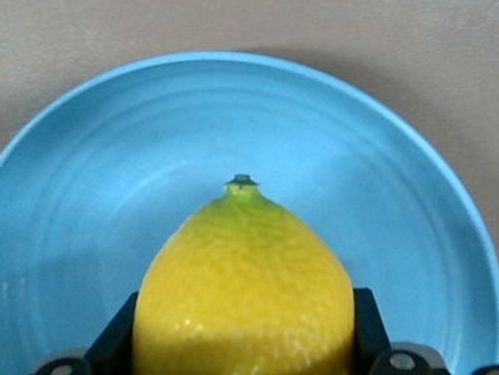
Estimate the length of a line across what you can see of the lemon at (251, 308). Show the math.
Real size ~ 5.2 cm
Edge pixels: (136, 308), (352, 308)
Size in the image = 352 - 136 = 216 px
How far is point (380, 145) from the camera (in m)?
0.18
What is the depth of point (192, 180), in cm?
19.8
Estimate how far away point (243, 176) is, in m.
0.16
